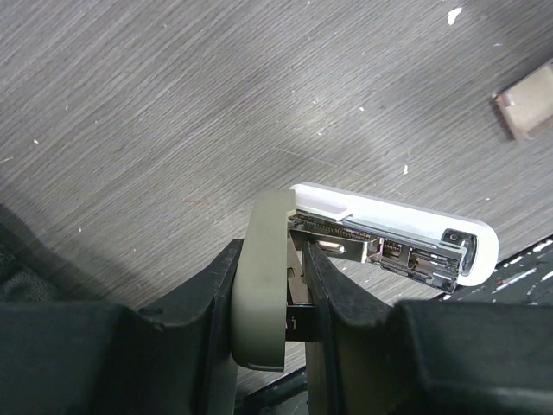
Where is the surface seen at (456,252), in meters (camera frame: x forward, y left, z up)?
(0.135, -0.072, -0.018)

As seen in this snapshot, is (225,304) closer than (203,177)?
Yes

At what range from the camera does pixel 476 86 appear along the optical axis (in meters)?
0.239

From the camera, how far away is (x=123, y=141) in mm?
250

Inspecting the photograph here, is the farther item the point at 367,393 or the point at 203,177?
the point at 203,177

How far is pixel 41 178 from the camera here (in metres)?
0.258

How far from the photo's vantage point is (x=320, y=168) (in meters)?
0.257

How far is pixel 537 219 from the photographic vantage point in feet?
0.887

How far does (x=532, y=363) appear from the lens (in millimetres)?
31

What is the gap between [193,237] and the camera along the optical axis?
0.274 m

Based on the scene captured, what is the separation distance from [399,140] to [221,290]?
0.675ft

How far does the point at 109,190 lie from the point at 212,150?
0.088 meters

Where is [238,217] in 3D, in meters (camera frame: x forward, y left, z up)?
(0.269, 0.030, -0.007)

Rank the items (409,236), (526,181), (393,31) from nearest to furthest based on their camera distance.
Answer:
1. (409,236)
2. (393,31)
3. (526,181)

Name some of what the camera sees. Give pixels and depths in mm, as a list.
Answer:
- stapler (393, 242): 144 mm

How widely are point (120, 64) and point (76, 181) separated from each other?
9.5 cm

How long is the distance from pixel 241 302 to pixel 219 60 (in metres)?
0.192

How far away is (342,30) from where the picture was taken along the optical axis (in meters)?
0.227
